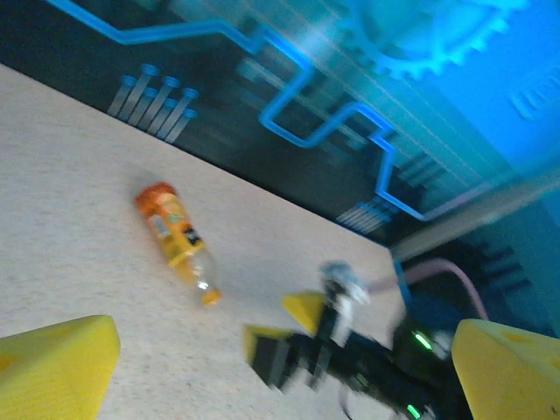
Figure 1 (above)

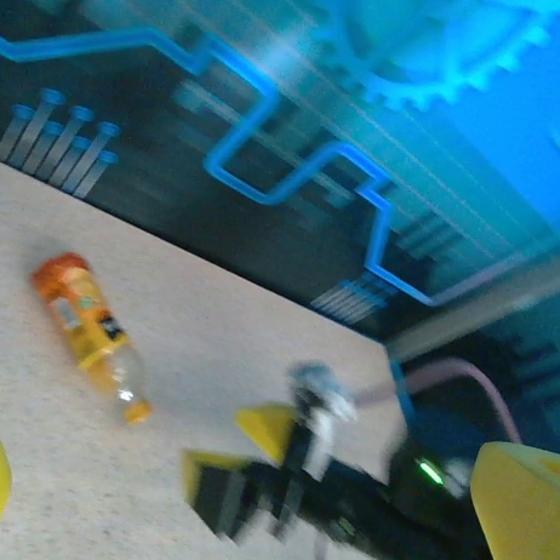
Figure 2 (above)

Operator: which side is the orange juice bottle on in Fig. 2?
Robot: Left.
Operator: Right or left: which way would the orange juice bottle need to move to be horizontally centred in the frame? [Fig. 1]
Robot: Right.
